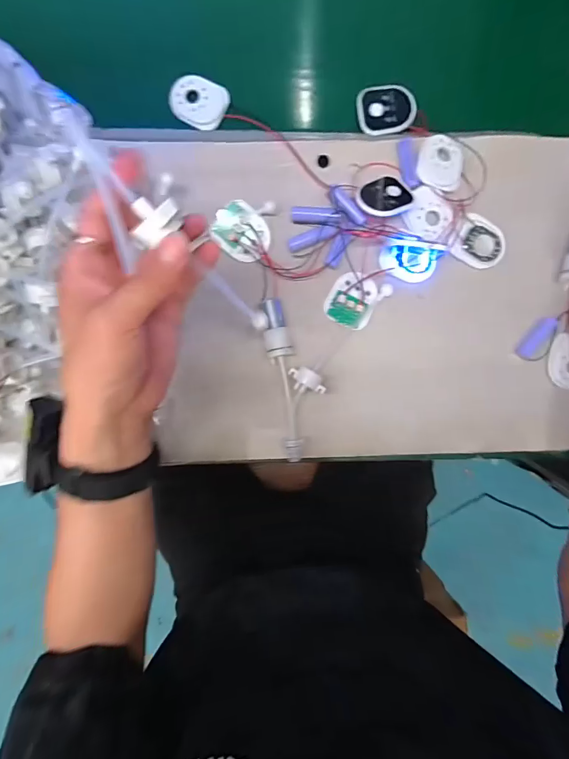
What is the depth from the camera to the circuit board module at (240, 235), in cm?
38.1
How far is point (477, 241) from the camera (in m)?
0.39
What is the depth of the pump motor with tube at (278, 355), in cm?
39.0
